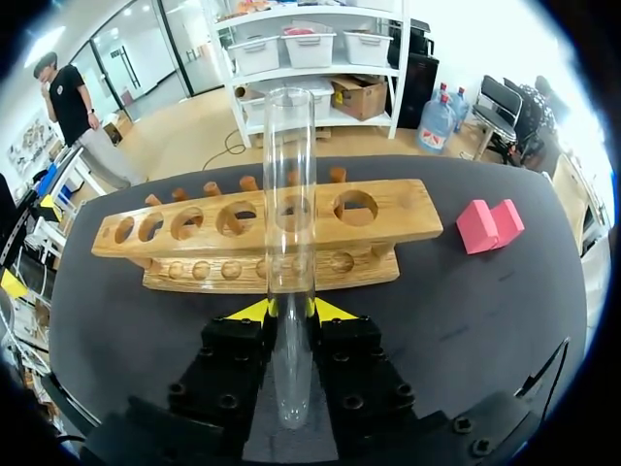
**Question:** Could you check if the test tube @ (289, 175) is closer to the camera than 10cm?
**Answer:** Yes.

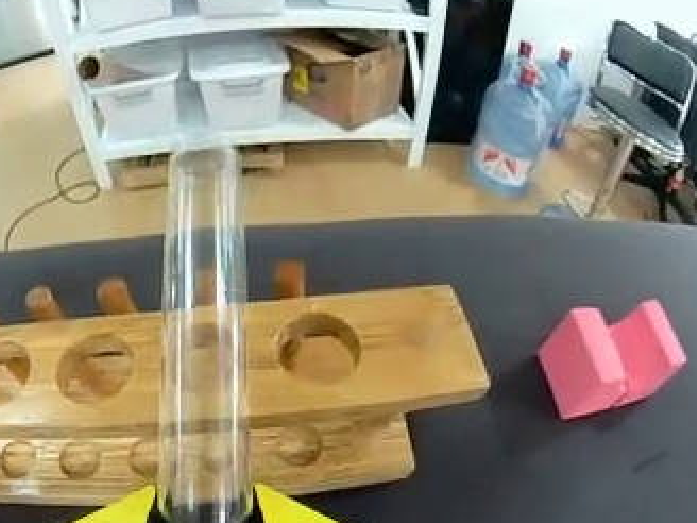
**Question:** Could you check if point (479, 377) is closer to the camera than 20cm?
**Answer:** Yes.

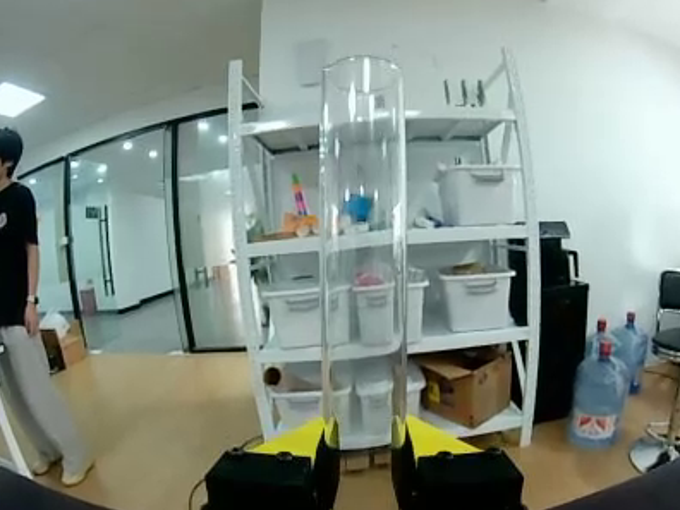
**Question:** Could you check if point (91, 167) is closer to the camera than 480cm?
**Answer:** Yes.

